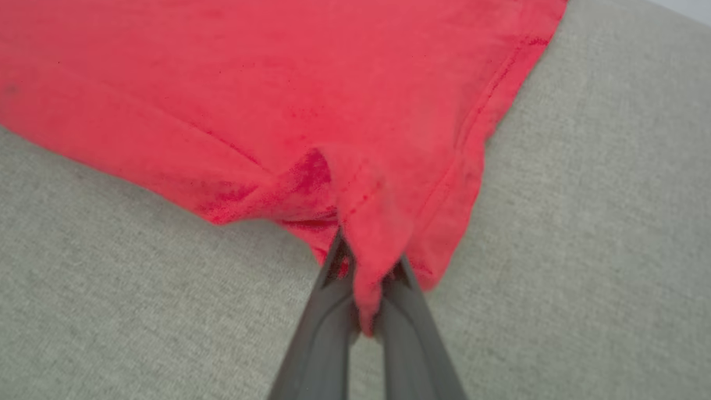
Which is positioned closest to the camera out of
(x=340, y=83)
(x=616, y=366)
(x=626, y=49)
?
(x=616, y=366)

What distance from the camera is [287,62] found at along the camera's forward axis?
209 millimetres

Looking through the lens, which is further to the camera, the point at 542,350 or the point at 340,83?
the point at 340,83

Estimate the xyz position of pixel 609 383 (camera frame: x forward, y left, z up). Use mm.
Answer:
(152, -105, -76)

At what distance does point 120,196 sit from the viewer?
0.17m

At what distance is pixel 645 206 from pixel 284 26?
218 mm

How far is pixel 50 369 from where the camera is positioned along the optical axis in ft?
0.47

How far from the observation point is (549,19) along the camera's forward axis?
24.2cm

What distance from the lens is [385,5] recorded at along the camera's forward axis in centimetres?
23.5

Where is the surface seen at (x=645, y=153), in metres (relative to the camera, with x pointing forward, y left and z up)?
(0.209, -0.162, 0.026)

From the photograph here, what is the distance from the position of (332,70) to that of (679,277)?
0.20 m

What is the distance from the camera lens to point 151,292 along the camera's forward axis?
15.7cm

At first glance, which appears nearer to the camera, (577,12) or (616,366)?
(616,366)

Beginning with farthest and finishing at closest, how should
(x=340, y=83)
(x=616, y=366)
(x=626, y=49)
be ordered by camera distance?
(x=626, y=49), (x=340, y=83), (x=616, y=366)

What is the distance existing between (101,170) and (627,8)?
0.37 meters

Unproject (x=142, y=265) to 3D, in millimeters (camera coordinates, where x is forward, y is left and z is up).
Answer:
(161, 90, -27)

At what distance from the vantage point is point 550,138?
0.676 feet

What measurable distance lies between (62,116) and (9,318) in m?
0.09

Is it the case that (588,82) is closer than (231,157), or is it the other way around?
(231,157)

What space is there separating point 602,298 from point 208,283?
17.3 cm

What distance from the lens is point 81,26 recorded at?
212 mm

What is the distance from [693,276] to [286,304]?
0.632 feet

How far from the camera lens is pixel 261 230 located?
6.63 inches
